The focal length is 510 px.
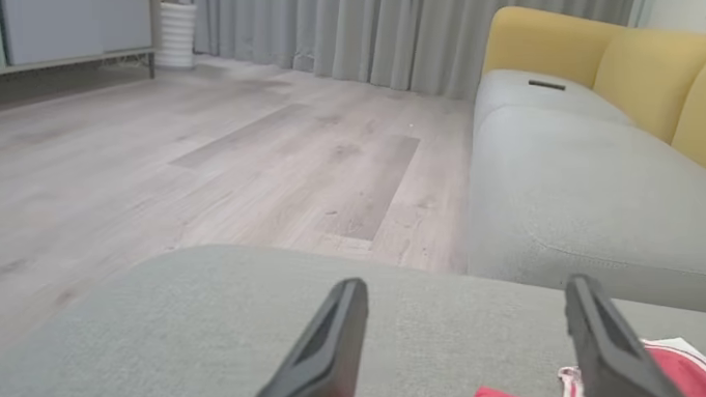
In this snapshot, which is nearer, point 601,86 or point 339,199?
point 339,199

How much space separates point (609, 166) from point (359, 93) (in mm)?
2601

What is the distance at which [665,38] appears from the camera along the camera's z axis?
1.81 metres

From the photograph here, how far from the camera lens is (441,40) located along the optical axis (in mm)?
3668

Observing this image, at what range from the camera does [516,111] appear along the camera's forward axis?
58.27 inches

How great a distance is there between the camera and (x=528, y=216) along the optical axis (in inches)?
28.85

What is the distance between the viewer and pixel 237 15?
393.4cm

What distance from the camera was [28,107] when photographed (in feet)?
7.39

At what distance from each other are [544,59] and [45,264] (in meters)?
2.46

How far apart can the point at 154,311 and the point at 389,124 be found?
2339 mm

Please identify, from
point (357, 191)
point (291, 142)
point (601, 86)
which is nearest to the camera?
point (357, 191)

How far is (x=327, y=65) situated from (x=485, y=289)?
11.842 ft

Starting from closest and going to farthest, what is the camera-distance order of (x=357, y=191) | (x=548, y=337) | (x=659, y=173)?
(x=548, y=337) < (x=659, y=173) < (x=357, y=191)

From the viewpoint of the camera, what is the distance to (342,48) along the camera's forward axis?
3.83 meters

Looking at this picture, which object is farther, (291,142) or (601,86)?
(601,86)

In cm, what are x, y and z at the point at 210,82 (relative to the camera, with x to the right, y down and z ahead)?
(-77.2, -64.4, 314.2)

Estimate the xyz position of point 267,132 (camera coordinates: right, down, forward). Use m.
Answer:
(-0.341, -0.273, 2.282)

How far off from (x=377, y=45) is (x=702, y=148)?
276.1cm

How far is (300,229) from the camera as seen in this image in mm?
1412

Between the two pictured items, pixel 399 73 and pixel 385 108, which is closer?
pixel 385 108

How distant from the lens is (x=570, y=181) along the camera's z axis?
2.715ft

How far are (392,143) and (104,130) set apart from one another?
43.47 inches

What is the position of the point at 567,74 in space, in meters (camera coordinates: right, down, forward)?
(1.171, -0.696, 2.684)
